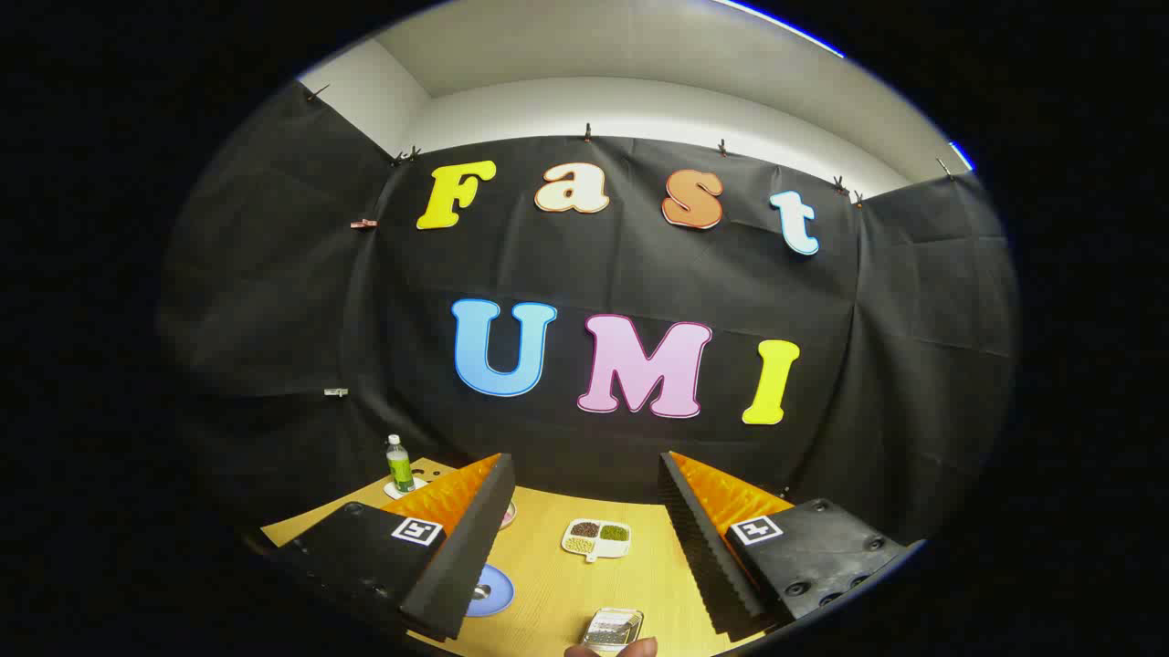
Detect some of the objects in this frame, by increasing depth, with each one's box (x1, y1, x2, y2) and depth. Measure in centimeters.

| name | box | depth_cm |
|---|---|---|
| white divided tray | [561, 518, 632, 563] | 53.1 |
| green bottle | [386, 434, 415, 493] | 62.1 |
| blue letter | [770, 191, 819, 256] | 77.0 |
| yellow letter | [742, 340, 799, 424] | 81.5 |
| orange letter | [662, 170, 723, 229] | 82.0 |
| yellow letter | [535, 162, 609, 214] | 85.6 |
| pink letter | [578, 315, 712, 418] | 86.2 |
| yellow letter | [416, 161, 496, 230] | 88.5 |
| blue letter | [452, 299, 557, 397] | 90.1 |

